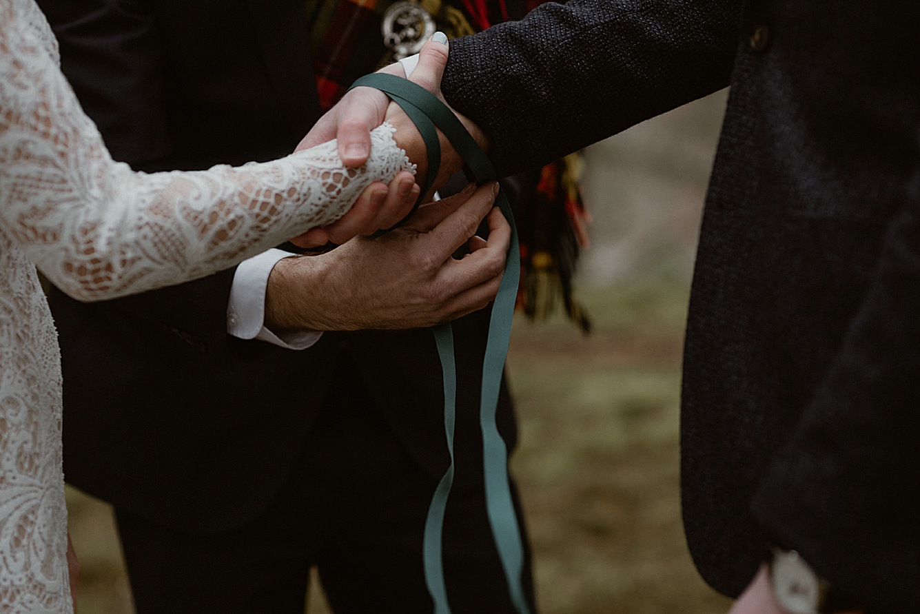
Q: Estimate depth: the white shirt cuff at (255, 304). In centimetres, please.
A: About 107 centimetres.
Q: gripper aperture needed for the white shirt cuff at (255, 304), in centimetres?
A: About 7 centimetres.
